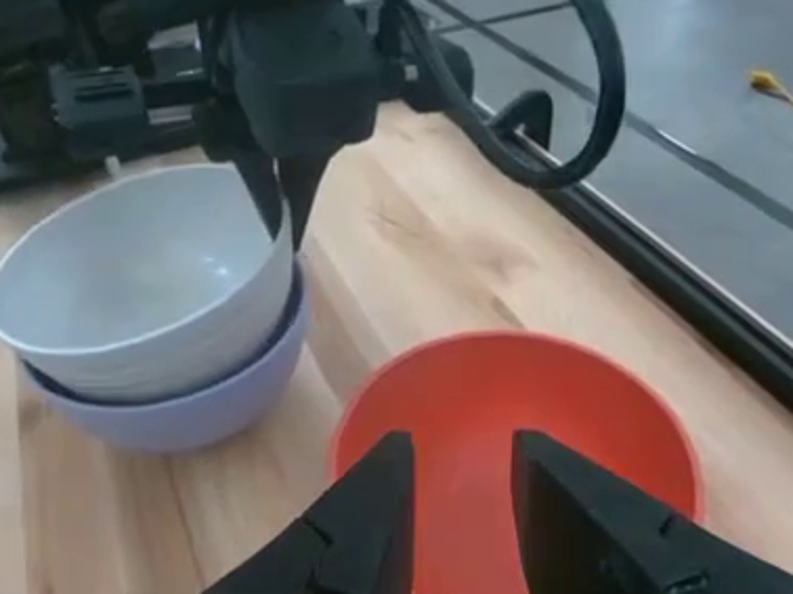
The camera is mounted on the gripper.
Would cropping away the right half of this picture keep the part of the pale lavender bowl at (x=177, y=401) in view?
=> yes
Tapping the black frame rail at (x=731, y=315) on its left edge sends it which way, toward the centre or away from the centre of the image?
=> away from the centre
